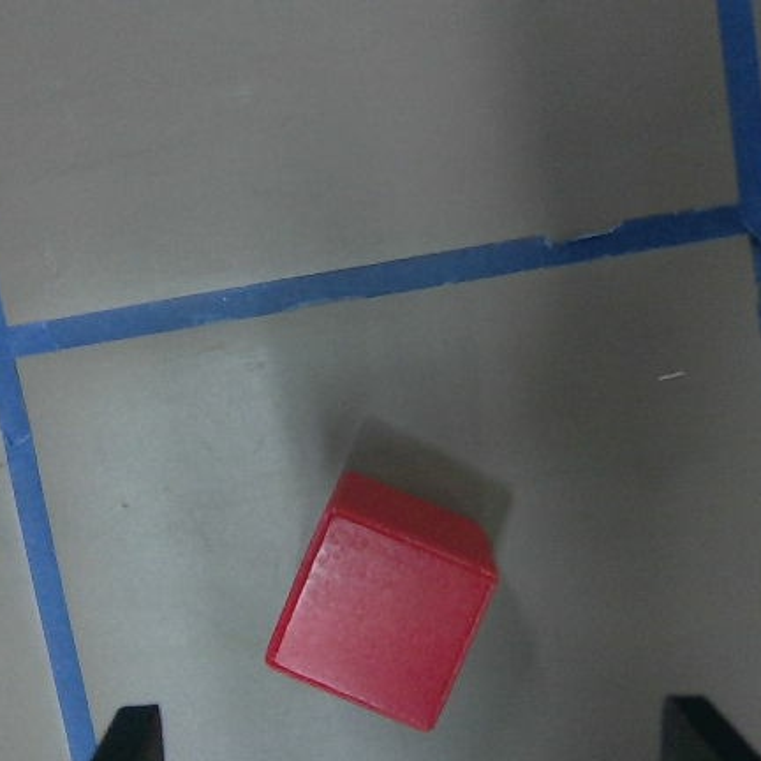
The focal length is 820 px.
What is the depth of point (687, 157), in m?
0.24
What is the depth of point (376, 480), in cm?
25.8
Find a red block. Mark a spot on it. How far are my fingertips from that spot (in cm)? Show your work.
Where the fingertips would meet: at (406, 719), depth ≈ 16.0 cm
Red block: at (398, 576), depth ≈ 21.0 cm
Forward = object depth - fingertip depth = 21.0 - 16.0 = 5.0 cm
Right of the fingertips ≈ 0.2 cm
Down from the fingertips ≈ -1.9 cm
Total distance = √(forward² + right² + down²) = √(5.0² + 0.2² + (-1.9)²) = 5.4 cm
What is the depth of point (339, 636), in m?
0.21
